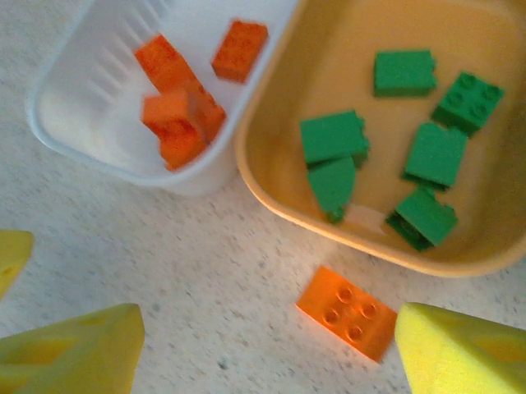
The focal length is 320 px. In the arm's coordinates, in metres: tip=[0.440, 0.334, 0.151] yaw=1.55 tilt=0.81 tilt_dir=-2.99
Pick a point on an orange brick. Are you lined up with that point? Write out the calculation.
Orange brick: pixel (349, 312)
Going straight down, the gripper lands at: (302, 315)
Error right in the picture ≈ 0.029 m
Error up in the picture ≈ 0.001 m
Picture right, in the arm's axes = (cos(yaw), sin(yaw)) = (cos(1.55), sin(1.55)) = (0.021, 1.000)
Picture up, in the arm's axes = (-sin(yaw), cos(yaw)) = (-1.000, 0.021)
Move = error right × picture right + error up × picture up = 0.029 × (0.021, 1.000) + 0.001 × (-1.000, 0.021) = (0.000, 0.029) m
New position = tip + move = (0.440, 0.334) + (0.000, 0.029) = (0.440, 0.363) m
Length of the move = √(0.000² + 0.029²) = 0.029 m
Lined up (within 0.02 m)? 0.029 ≥ 0.02, so no
